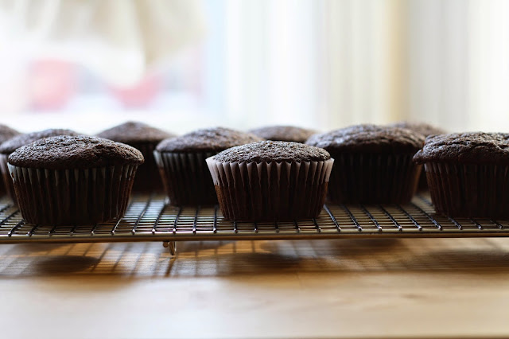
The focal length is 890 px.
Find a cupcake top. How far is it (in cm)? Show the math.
Pixel: (74, 153)
Endpoints: (9, 156), (141, 153)
Apparent span = √((141 - 9)² + (156 - 153)²) = 132 px
Actual span ≈ 7.1 cm
Distance = focal length · actual span / apparent span = 890 · 7.1 / 132 = 47.9 cm
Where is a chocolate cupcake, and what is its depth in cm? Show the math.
Pixel: (72, 179)
Endpoints: (13, 184), (133, 176)
Apparent span = √((133 - 13)² + (184 - 176)²) = 120 px
Actual span ≈ 6.4 cm
Distance = focal length · actual span / apparent span = 890 · 6.4 / 120 = 47.5 cm
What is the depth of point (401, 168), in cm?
53.7
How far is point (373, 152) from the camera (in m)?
0.53
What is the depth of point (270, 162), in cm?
47.3
